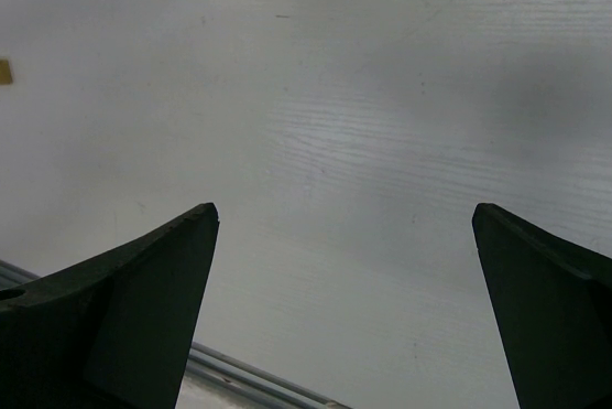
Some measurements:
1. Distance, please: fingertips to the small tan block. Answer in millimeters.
~398 mm
